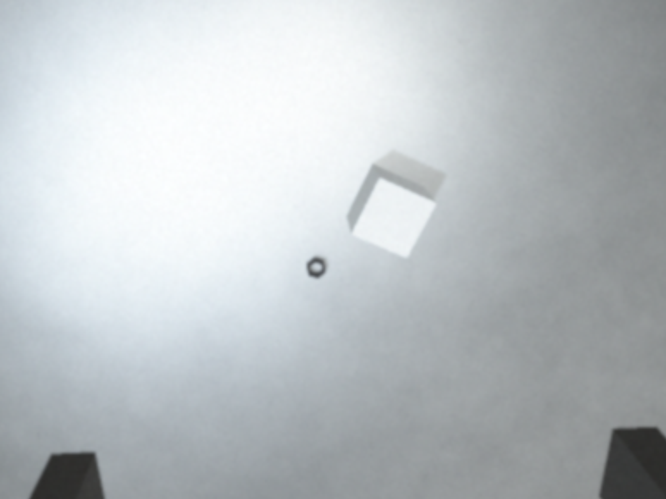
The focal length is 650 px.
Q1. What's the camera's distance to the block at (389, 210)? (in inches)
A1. 16.1

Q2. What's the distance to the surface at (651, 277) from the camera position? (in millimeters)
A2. 482

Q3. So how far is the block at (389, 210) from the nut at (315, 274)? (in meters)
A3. 0.080

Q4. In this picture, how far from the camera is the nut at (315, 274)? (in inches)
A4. 18.0

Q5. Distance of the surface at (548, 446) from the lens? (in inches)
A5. 20.8

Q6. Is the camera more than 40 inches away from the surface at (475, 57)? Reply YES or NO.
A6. NO.

